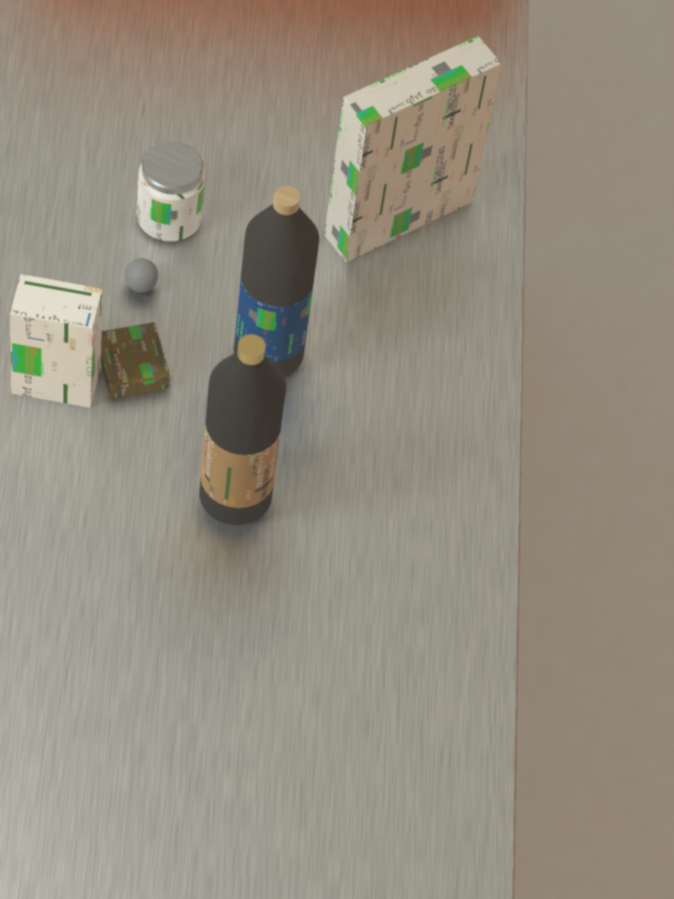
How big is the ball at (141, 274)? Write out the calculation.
Actual size ≈ 4.1 cm
Endpoints: (141, 258), (141, 291)
Size in the image = 291 - 258 = 33 px
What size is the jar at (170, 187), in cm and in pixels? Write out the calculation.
Actual size ≈ 12.6 cm
Endpoints: (168, 240), (173, 141)
Size in the image = sqrt((173 - 168)^2 + (240 - 141)^2) = 99 px
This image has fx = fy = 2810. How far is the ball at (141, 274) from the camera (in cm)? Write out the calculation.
Distance = focal length * actual size / size in the image = 2810 * 4.1 / 33 = 349.1 cm
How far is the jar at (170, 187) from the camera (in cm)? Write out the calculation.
Distance = focal length * actual size / size in the image = 2810 * 12.6 / 99 = 357.6 cm
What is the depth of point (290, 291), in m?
3.313
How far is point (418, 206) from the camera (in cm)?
356.9
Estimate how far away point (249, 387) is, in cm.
313.4
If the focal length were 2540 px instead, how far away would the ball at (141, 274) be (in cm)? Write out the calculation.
Distance = focal length * actual size / size in the image = 2540 * 4.1 / 33 = 315.6 cm
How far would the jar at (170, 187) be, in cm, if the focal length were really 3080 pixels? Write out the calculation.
Distance = focal length * actual size / size in the image = 3080 * 12.6 / 99 = 392.0 cm
